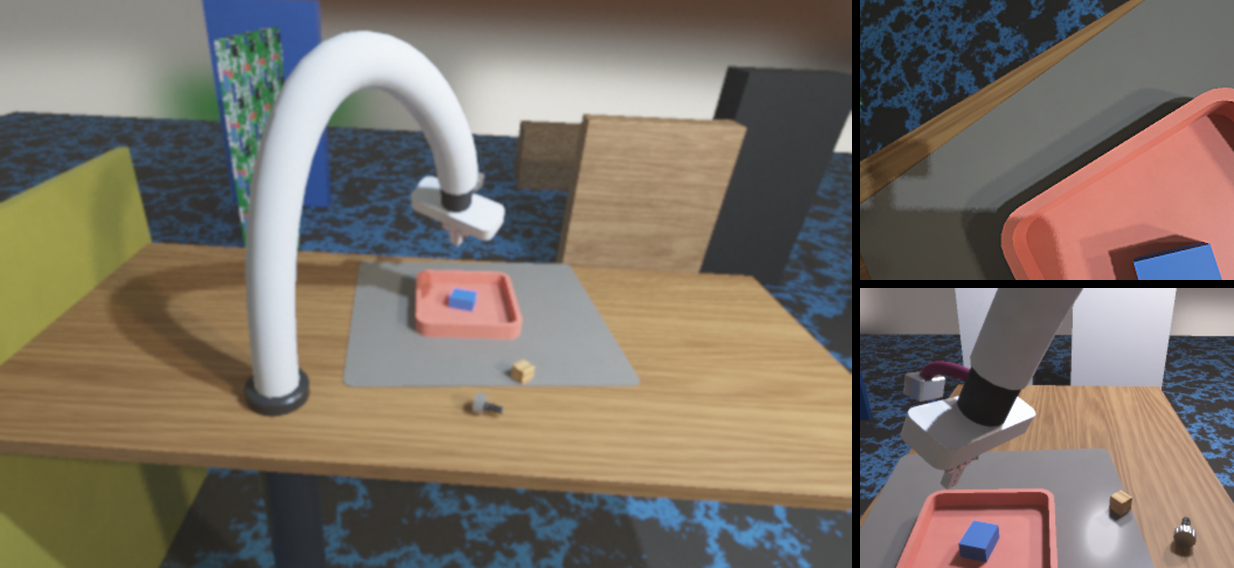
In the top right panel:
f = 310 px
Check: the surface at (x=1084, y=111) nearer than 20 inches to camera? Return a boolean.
true
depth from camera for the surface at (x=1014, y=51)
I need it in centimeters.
Its depth is about 117.8 centimeters.
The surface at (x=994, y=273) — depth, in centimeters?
It's roughly 22.2 centimeters from the lens.
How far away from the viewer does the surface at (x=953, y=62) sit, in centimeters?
Estimated at 124.5 centimeters.
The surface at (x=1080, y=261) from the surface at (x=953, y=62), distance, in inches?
Roughly 45.9 inches in a straight line.
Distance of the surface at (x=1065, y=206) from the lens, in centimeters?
It's 21.6 centimeters away.
